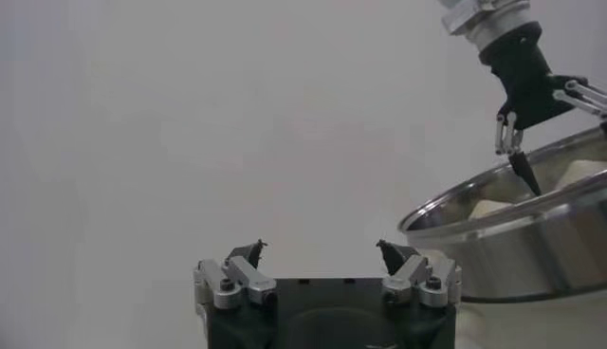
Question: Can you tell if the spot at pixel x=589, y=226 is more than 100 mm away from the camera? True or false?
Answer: true

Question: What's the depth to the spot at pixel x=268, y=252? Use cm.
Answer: It's 64.7 cm away.

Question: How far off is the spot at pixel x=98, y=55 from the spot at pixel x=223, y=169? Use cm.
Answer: Roughly 36.3 cm in a straight line.

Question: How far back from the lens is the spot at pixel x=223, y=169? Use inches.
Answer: About 25.7 in from the camera.

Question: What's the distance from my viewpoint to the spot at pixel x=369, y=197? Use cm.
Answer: Around 66.3 cm.

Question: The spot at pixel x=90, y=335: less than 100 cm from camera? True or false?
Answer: true

